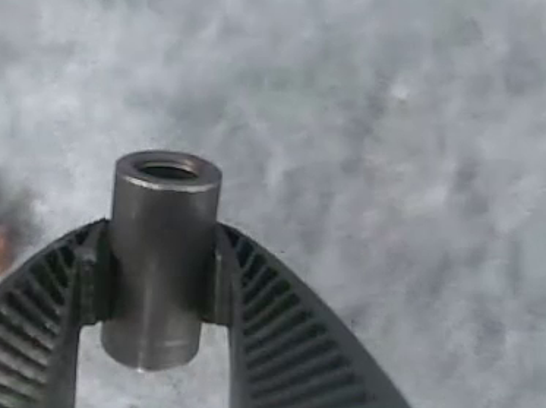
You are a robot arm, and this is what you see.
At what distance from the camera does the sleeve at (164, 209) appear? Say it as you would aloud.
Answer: Twelve centimetres.
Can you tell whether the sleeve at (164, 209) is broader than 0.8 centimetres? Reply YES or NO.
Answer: YES.
